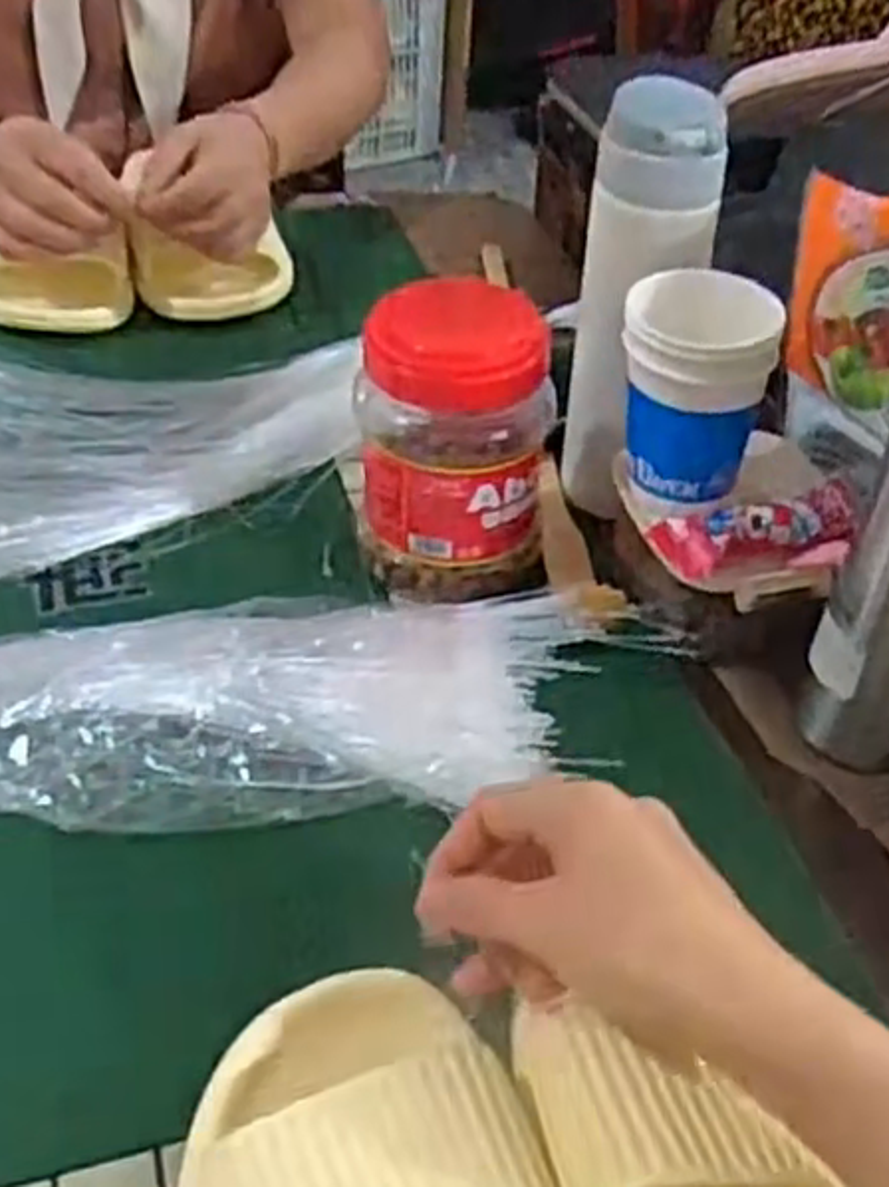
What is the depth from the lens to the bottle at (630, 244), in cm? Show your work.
Edges: (675, 76), (607, 518)
True size parallel to the image plane ≈ 23.2 cm
Size in pixels = √((675 − 607)² + (518 − 76)²) = 447 px
Focal length ≈ 1260 px
Distance = focal length × true size / size in pixels = 1260 × 23.2 / 447 = 65.4 cm
